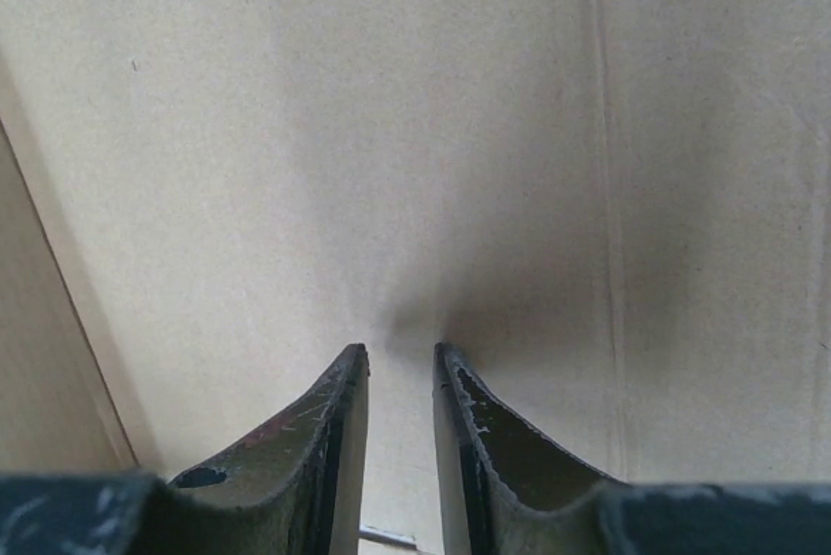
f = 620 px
(1) How far across, left or right, is the cardboard located at (616, 153) from the jaws? Give it in inches.
Solution: right 1.6 inches
(2) What is the distance between the camera and the cardboard located at (616, 153)? Give it in inches.
Solution: 4.4 inches
